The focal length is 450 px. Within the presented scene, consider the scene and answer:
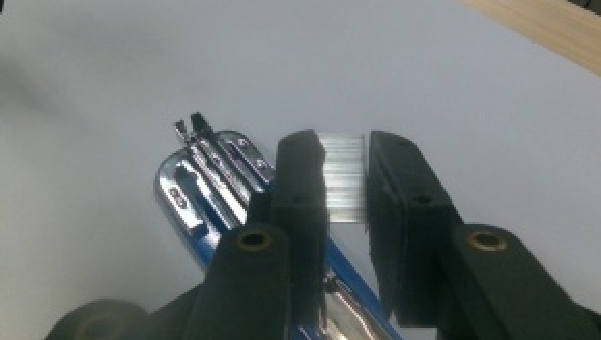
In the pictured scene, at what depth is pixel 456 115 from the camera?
27.2 cm

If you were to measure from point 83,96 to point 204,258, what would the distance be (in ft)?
0.503

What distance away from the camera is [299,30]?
326 millimetres

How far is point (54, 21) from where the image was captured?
0.341m

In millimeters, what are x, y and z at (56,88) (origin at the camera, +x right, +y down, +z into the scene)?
(-162, -55, 297)

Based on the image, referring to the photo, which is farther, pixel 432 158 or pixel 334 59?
pixel 334 59

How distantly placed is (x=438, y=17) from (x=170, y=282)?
26.1 cm

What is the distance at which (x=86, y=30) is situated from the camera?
33.4 cm

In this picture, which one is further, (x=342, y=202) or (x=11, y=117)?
(x=11, y=117)

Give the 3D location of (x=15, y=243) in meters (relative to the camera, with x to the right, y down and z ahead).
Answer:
(-0.144, 0.037, 0.229)

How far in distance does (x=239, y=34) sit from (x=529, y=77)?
0.202 meters

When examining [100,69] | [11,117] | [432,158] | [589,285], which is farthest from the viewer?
[100,69]

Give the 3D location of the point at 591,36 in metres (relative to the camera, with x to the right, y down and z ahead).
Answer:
(0.231, -0.106, 0.348)

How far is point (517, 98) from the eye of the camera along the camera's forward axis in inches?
10.97

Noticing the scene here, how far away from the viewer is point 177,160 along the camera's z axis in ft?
0.773

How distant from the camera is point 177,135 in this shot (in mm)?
268

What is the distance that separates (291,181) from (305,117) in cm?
19.5

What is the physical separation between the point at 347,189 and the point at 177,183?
154 mm

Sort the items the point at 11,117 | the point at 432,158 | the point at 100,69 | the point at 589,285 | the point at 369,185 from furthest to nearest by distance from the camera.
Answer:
1. the point at 100,69
2. the point at 11,117
3. the point at 432,158
4. the point at 589,285
5. the point at 369,185

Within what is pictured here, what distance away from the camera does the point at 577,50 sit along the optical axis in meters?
0.338

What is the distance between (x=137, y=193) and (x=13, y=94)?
0.129m

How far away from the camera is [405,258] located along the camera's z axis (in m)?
0.077

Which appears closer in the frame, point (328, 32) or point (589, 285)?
point (589, 285)
